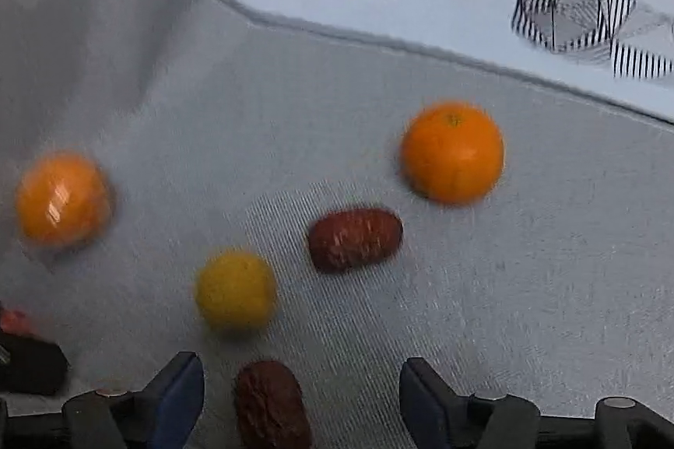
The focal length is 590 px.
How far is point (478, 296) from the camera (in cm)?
19.1
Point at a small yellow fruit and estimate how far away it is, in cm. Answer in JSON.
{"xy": [236, 287], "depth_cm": 18.1}
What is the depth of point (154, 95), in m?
0.271
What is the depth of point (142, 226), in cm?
22.9
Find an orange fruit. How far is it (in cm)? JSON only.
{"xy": [452, 146], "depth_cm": 19.9}
